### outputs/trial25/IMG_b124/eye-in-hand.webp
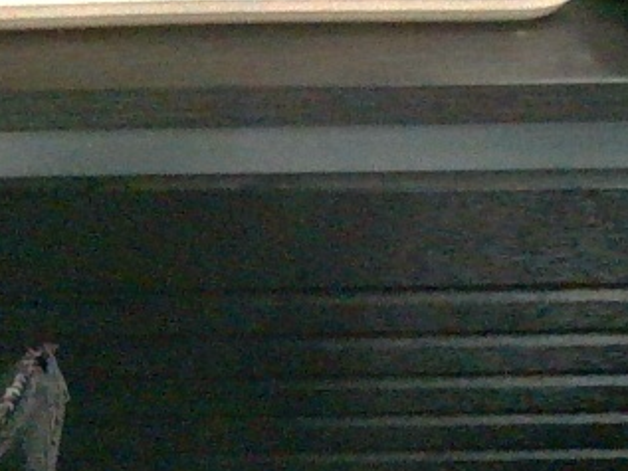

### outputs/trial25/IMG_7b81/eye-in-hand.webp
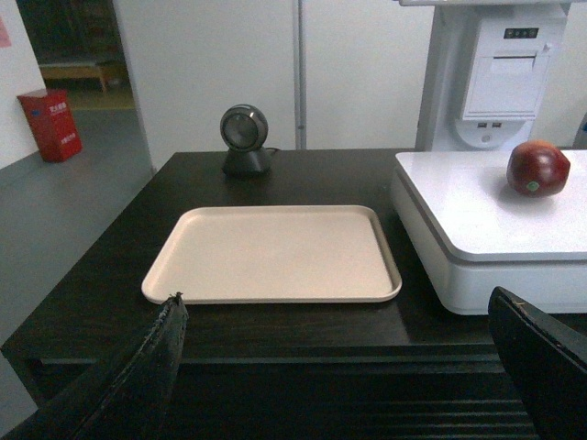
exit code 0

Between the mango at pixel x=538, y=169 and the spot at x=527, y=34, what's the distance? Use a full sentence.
A straight line from the mango at pixel x=538, y=169 to the spot at x=527, y=34 would be 264 mm long.
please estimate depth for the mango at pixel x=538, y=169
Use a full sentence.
The camera sees the mango at pixel x=538, y=169 at a depth of 403 mm.
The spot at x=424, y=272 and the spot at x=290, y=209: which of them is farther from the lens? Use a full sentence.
Out of the spot at x=424, y=272 and the spot at x=290, y=209, the one further from the camera is the spot at x=290, y=209.
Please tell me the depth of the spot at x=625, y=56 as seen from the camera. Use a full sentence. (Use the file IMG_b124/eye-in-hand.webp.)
The picture puts the spot at x=625, y=56 at a depth of 283 mm.
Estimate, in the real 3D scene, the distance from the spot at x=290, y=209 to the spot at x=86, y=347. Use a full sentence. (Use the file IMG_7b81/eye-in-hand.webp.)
Taking depth into account, the spot at x=290, y=209 and the spot at x=86, y=347 are 340 mm apart.
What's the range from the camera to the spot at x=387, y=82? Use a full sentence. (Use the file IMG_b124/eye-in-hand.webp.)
The spot at x=387, y=82 appears at a camera distance of 271 mm.
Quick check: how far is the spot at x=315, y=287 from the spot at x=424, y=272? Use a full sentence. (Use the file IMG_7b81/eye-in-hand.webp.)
The direct distance between the spot at x=315, y=287 and the spot at x=424, y=272 works out to 137 mm.
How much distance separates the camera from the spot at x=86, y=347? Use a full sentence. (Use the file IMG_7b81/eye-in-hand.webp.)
By my estimate, the spot at x=86, y=347 is 371 mm from the camera.
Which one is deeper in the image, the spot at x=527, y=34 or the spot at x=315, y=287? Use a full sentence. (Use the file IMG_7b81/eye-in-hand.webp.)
Between the spot at x=527, y=34 and the spot at x=315, y=287, the one that lies farther from the camera is the spot at x=527, y=34.
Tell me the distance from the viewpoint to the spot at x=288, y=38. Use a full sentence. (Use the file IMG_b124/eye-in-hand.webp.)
The spot at x=288, y=38 lies at roughly 310 mm from the camera.
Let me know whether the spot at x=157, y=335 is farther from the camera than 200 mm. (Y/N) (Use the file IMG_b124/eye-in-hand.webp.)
Y
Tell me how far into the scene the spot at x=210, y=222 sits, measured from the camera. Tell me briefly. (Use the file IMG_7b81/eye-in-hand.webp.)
The spot at x=210, y=222 sits 583 mm from the camera.
